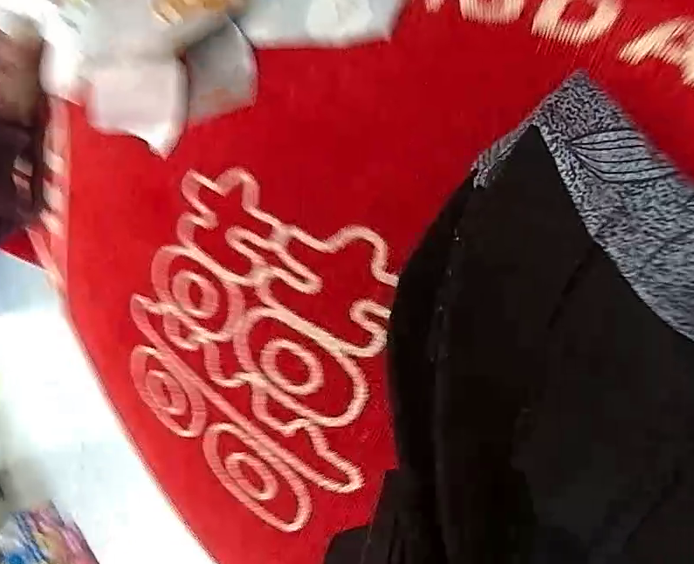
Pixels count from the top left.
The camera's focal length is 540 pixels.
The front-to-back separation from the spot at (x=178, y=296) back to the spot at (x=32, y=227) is 183 mm.
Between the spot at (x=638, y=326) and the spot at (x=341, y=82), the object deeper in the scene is the spot at (x=341, y=82).
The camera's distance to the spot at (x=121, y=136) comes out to 339 mm.
